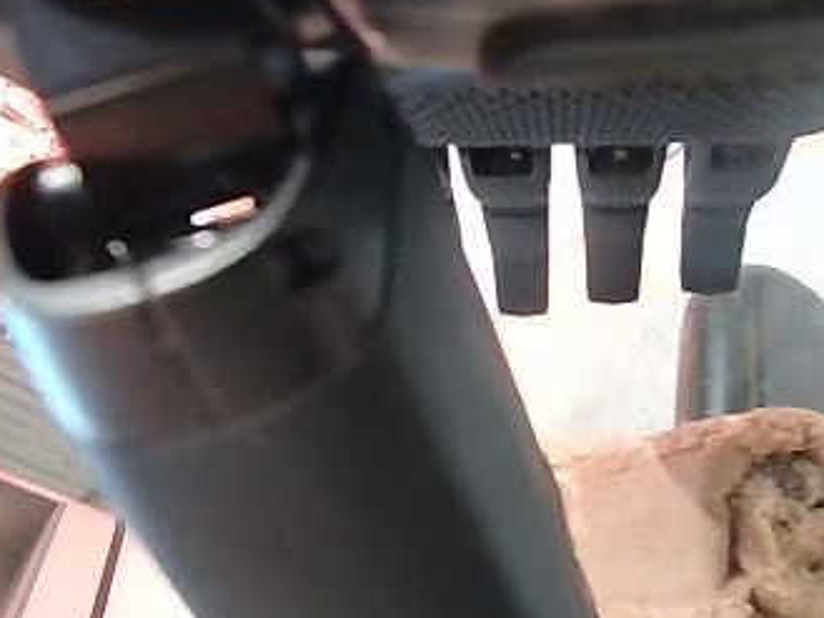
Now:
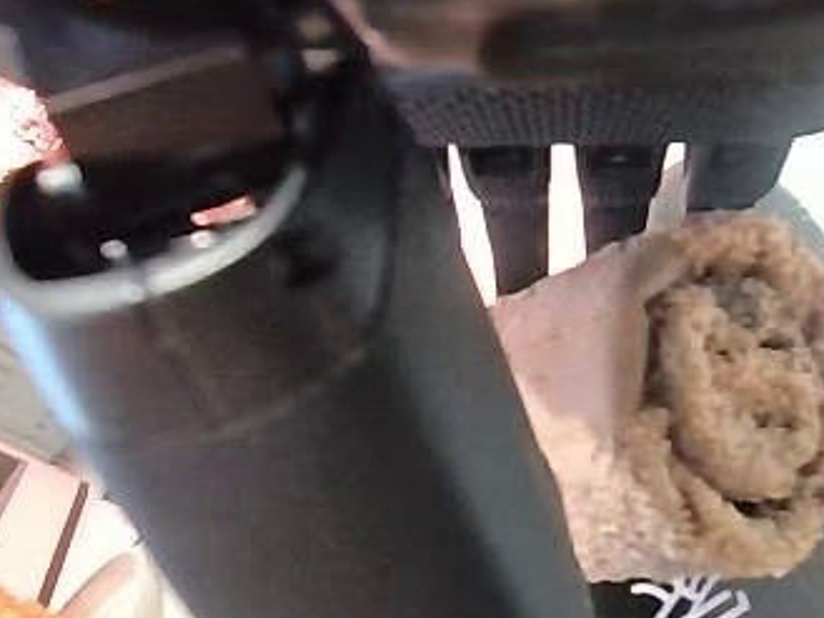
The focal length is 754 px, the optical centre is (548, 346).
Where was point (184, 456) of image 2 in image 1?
on the gripper
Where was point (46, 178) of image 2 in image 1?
on the gripper
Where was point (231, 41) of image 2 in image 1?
on the gripper
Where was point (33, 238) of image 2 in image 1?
on the gripper
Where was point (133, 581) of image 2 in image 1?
out of view
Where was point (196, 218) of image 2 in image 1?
on the gripper
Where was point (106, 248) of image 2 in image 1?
on the gripper
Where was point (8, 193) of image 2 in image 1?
on the gripper
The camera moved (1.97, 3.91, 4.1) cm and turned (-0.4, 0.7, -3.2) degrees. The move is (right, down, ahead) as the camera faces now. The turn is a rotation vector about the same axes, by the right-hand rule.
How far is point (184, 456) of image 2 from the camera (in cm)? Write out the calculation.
In image 1: it moves with the camera, so can't triangulate
Estimated depth: about 6.7 cm
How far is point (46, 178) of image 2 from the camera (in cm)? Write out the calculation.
In image 1: it moves with the camera, so can't triangulate
Estimated depth: about 6.3 cm
